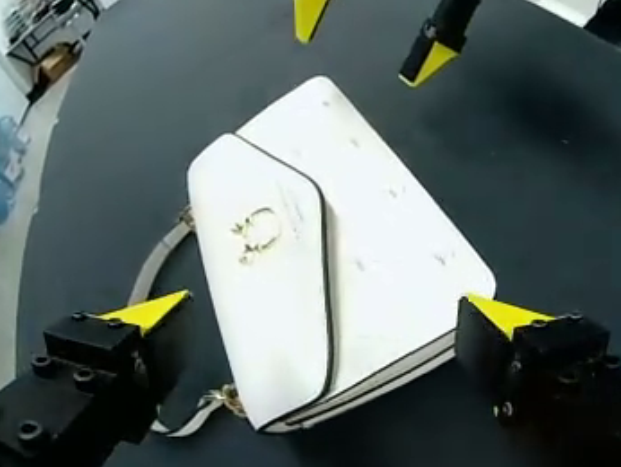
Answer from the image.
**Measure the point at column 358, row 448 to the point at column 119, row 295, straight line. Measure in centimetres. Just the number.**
24.3

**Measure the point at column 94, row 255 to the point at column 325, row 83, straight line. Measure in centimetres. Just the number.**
29.4

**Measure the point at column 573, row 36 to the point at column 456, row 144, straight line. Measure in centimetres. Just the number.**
18.4

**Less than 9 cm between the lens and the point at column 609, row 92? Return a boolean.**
false

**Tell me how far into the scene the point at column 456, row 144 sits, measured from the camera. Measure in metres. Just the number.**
0.262

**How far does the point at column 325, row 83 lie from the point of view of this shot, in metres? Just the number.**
0.261

